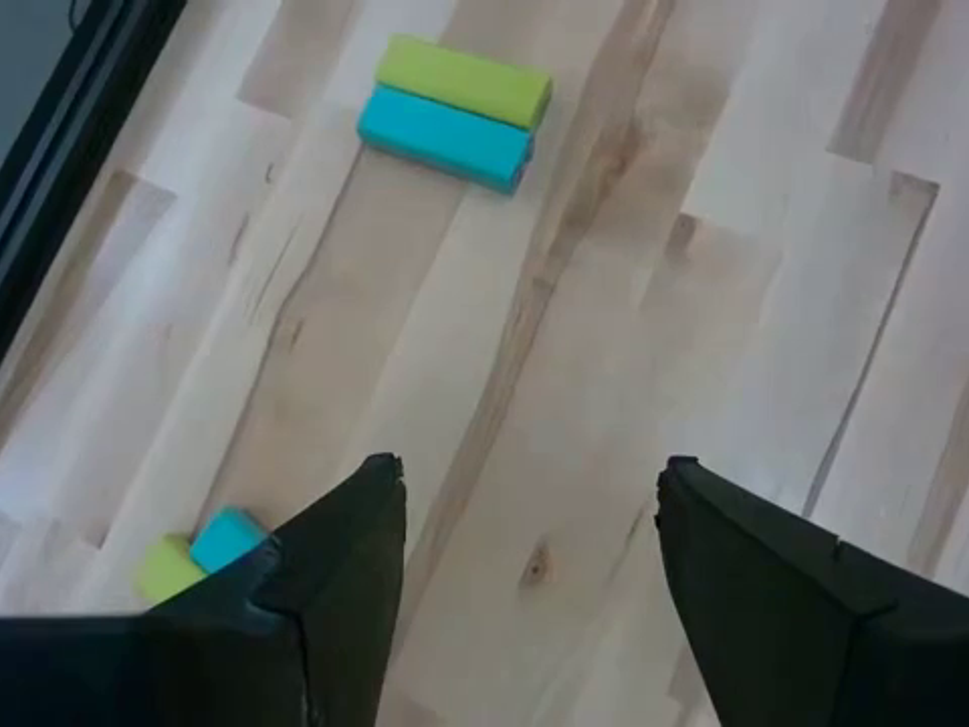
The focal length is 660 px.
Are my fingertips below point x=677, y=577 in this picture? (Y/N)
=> N.
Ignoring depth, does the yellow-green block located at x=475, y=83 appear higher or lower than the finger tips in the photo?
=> The yellow-green block located at x=475, y=83 is higher in the photo.
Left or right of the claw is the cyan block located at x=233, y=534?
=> Left, I think.
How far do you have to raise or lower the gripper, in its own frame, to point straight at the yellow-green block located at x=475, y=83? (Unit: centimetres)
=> It's 7.5 centimetres up.
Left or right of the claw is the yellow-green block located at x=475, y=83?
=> Left, I think.
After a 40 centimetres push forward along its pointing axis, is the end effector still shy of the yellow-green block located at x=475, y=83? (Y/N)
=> N
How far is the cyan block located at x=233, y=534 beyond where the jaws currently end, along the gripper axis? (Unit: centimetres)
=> 13.2 centimetres along the approach axis.
